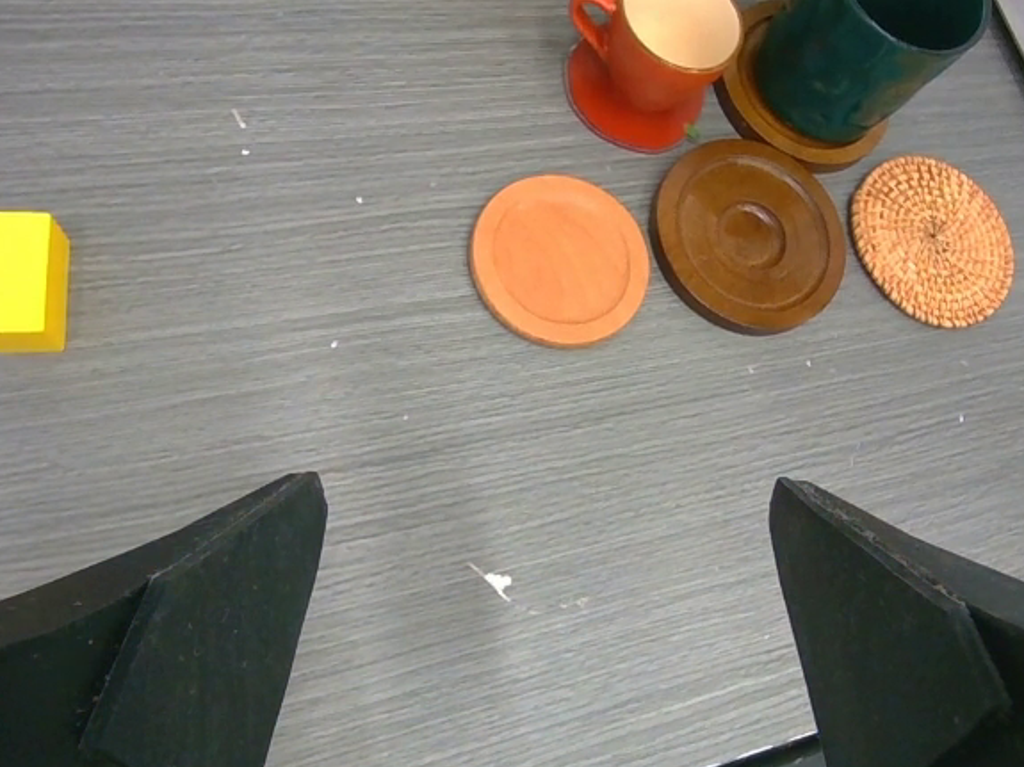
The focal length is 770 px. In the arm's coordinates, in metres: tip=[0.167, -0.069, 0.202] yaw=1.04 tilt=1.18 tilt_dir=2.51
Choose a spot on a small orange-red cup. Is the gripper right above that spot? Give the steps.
Small orange-red cup: pixel (666, 40)
Spot straight below the gripper: (439, 565)
Offset right in the picture ≈ 0.090 m
Offset up in the picture ≈ 0.240 m
Picture right, in the arm's axes = (cos(yaw), sin(yaw)) = (cos(1.04), sin(1.04)) = (0.506, 0.862)
Picture up, in the arm's axes = (-sin(yaw), cos(yaw)) = (-0.862, 0.506)
Move = offset right × picture right + offset up × picture up = 0.090 × (0.506, 0.862) + 0.240 × (-0.862, 0.506) = (-0.161, 0.199) m
Goal = tip + move = (0.167, -0.069) + (-0.161, 0.199) = (0.006, 0.130) m
Distance to move = √((-0.161)² + 0.199²) = 0.256 m
Lined up (within 0.02 m)? 0.256 ≥ 0.02, so no
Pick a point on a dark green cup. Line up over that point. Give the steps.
Dark green cup: pixel (891, 40)
Spot straight below the gripper: (439, 565)
Offset right in the picture ≈ 0.187 m
Offset up in the picture ≈ 0.231 m
Picture right, in the arm's axes = (cos(yaw), sin(yaw)) = (cos(1.04), sin(1.04)) = (0.506, 0.862)
Picture up, in the arm's axes = (-sin(yaw), cos(yaw)) = (-0.862, 0.506)
Move = offset right × picture right + offset up × picture up = 0.187 × (0.506, 0.862) + 0.231 × (-0.862, 0.506) = (-0.104, 0.278) m
Goal = tip + move = (0.167, -0.069) + (-0.104, 0.278) = (0.063, 0.209) m
Distance to move = √((-0.104)² + 0.278²) = 0.297 m
Lined up already (within 0.02 m)? 0.297 ≥ 0.02, so no
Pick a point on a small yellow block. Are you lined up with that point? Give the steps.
Small yellow block: pixel (22, 266)
Spot straight below the gripper: (439, 565)
Offset right in the picture ≈ -0.169 m
Offset up in the picture ≈ 0.108 m
Picture right, in the arm's axes = (cos(yaw), sin(yaw)) = (cos(1.04), sin(1.04)) = (0.506, 0.862)
Picture up, in the arm's axes = (-sin(yaw), cos(yaw)) = (-0.862, 0.506)
Move = offset right × picture right + offset up × picture up = -0.169 × (0.506, 0.862) + 0.108 × (-0.862, 0.506) = (-0.179, -0.091) m
Goal = tip + move = (0.167, -0.069) + (-0.179, -0.091) = (-0.012, -0.160) m
Distance to move = √((-0.179)² + (-0.091)²) = 0.201 m
Lined up (within 0.02 m)? 0.201 ≥ 0.02, so no
